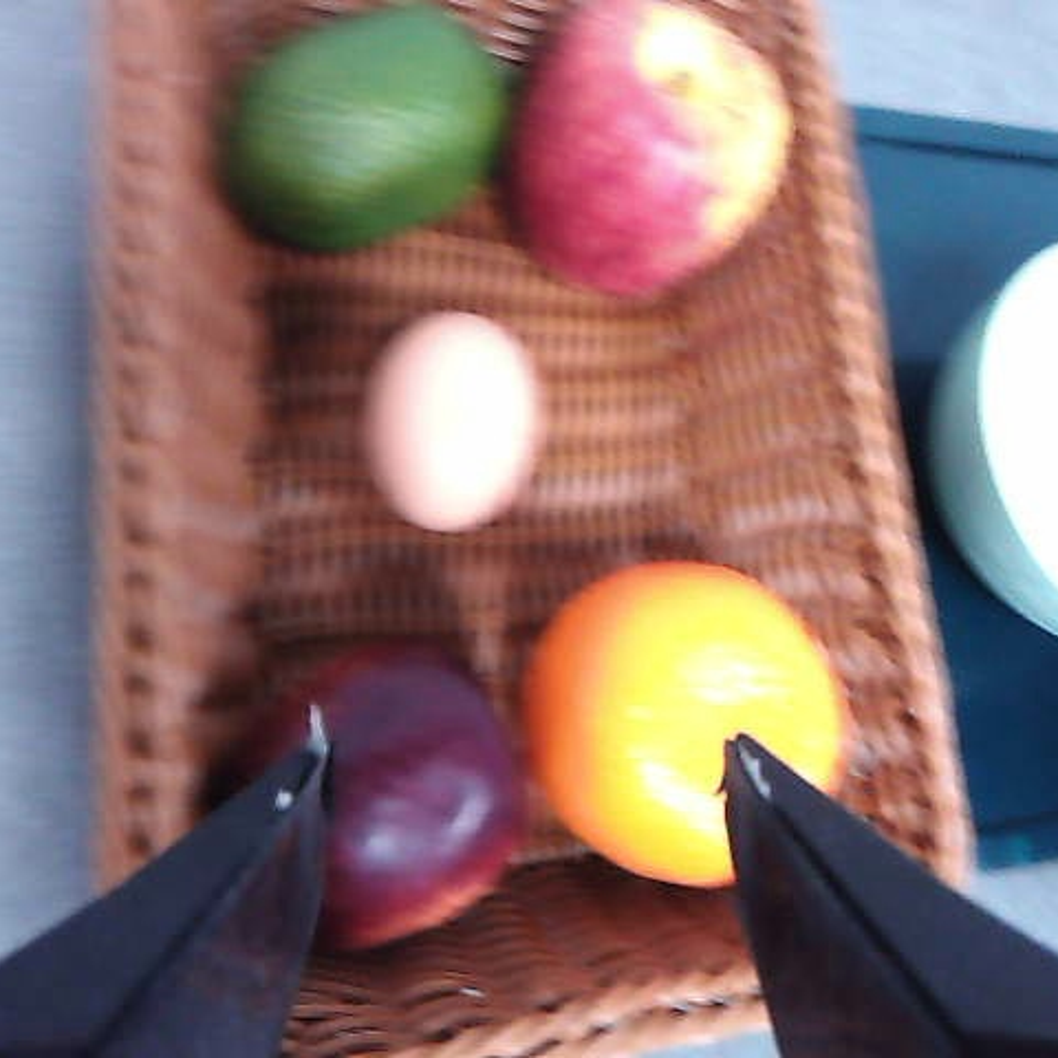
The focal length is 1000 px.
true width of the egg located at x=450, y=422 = 4.7 cm.
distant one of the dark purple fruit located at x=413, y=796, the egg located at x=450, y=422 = The egg.
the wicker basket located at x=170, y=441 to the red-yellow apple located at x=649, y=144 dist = 13.6 cm.
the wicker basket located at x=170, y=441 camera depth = 21.3 cm.
